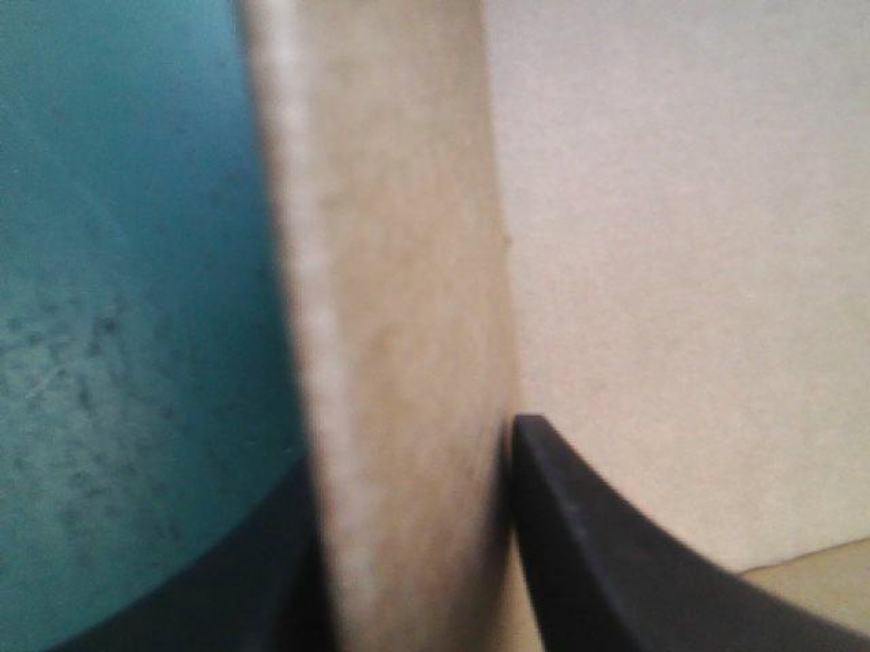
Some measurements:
remaining stroke from the gripper tips to the teal-green cover at (124, 272):
6.5 cm
L/R offset from the fingertips to the teal-green cover at (124, 272):
left by 8.0 cm
Fingers up or down in cam image for the teal-green cover at (124, 272):
up
